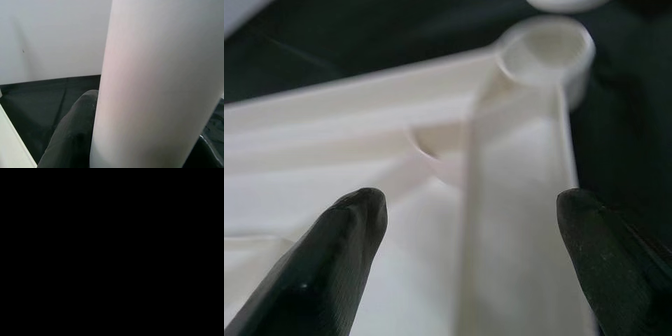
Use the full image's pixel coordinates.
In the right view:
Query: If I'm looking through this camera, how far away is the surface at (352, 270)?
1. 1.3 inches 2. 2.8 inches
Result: 2. 2.8 inches
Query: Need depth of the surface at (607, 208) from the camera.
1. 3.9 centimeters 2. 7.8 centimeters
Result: 2. 7.8 centimeters
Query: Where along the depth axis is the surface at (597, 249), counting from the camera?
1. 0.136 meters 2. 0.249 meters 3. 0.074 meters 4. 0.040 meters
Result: 3. 0.074 meters
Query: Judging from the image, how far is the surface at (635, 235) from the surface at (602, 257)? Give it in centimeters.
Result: 1.0 centimeters
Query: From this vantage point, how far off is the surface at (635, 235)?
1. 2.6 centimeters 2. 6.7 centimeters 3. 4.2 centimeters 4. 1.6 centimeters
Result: 2. 6.7 centimeters
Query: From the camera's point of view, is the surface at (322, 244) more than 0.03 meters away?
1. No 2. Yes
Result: 2. Yes
